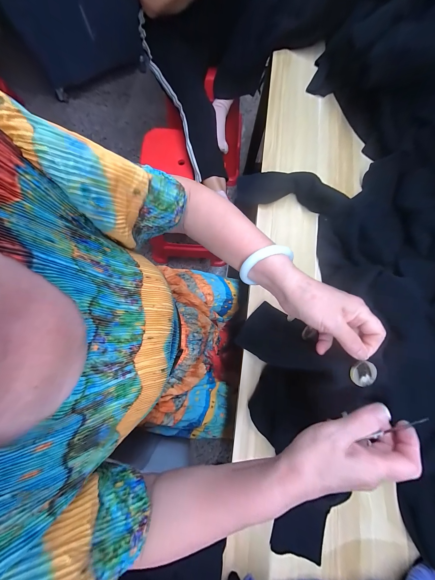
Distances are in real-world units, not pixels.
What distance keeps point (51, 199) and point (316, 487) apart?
0.32 meters

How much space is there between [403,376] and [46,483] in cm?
44.7

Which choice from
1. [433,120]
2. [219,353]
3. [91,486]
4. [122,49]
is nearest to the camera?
[91,486]

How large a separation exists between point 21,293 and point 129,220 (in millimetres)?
119

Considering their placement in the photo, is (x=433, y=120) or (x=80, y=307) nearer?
(x=80, y=307)

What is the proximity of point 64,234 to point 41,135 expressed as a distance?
0.07 m

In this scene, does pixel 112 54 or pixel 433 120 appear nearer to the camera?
pixel 433 120

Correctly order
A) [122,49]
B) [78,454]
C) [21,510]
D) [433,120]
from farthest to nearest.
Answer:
1. [122,49]
2. [433,120]
3. [78,454]
4. [21,510]

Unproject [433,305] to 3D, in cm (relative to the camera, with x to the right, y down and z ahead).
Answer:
(38.0, 2.8, 38.0)

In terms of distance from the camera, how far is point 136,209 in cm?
22.8

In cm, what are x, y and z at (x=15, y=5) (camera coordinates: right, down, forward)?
(-106.9, -150.9, 114.5)

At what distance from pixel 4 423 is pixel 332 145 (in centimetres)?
73.0

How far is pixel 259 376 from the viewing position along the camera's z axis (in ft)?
1.37

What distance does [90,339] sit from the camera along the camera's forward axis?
7.92 inches

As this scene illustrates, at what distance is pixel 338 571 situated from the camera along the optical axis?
355 mm

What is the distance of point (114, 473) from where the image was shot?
24.7cm

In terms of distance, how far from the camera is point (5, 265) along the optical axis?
14.5cm

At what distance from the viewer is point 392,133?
500 mm

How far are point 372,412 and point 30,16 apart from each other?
87.29 inches

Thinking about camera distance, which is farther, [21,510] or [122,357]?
[122,357]

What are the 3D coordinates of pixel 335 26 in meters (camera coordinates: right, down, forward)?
(0.302, -0.677, 0.555)

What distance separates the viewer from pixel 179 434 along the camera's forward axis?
22.26 inches

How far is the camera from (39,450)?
152 mm
